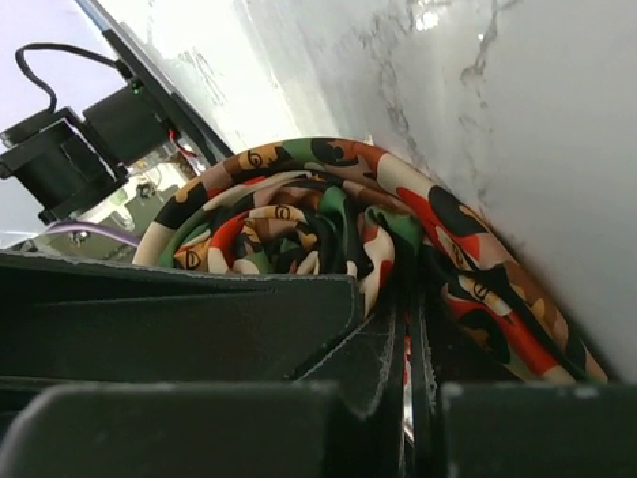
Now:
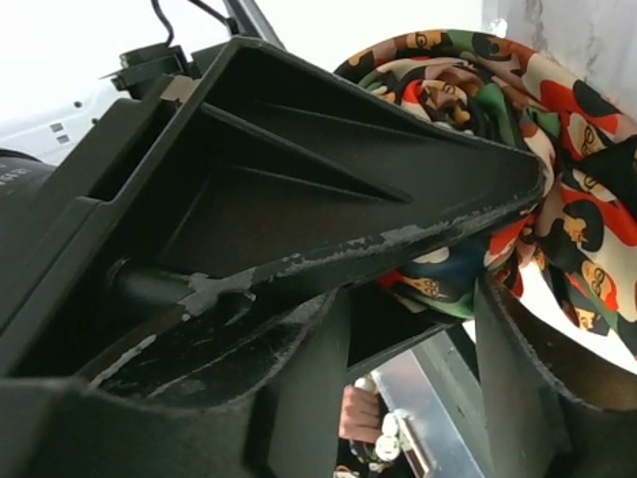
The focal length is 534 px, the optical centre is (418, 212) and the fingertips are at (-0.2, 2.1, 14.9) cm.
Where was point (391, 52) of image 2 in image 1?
[224, 179]
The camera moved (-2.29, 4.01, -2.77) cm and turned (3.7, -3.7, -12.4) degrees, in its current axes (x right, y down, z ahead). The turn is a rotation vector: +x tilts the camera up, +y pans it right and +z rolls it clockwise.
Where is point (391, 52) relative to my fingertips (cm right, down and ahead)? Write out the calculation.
Same point in image 1: (224, 179)
Lens distortion: small
With the camera's turn undone = (224, 179) rotated by (-3.7, 3.7, 12.4) degrees = (270, 177)
Shift in y = 177 - 52 = 125 px
Pixels from centre = 177 - 212 = -35 px
Depth = (focal length · move down - pixels from centre · move ahead) / shift = (534 · 4.01 - (-35) · (-2.77)) / 125 = (2141.34 - 96.95) / 125 = 2044.39 / 125 = 16.4 cm
Right of the camera = (x - centre x) · depth / focal length = (391 - 418) · 16.4 / 534 = -0.8 cm
Down from the camera = (y - centre y) · depth / focal length = (52 - 212) · 16.4 / 534 = -4.9 cm
From the fingertips = (right, down, depth) - fingertips = (-0.8, -4.9, 16.4) - (-0.2, 2.1, 14.9) = (-0.6, -7.0, 1.5) cm
If I closed now, would that point be between the fingertips? no
